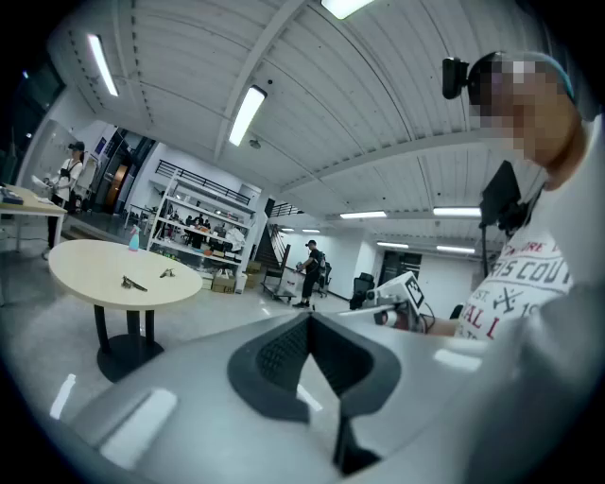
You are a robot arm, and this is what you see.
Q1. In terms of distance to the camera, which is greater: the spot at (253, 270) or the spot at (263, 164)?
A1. The spot at (253, 270)

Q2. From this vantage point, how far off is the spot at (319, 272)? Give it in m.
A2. 3.03 m

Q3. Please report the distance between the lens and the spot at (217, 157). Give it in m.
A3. 2.69 m

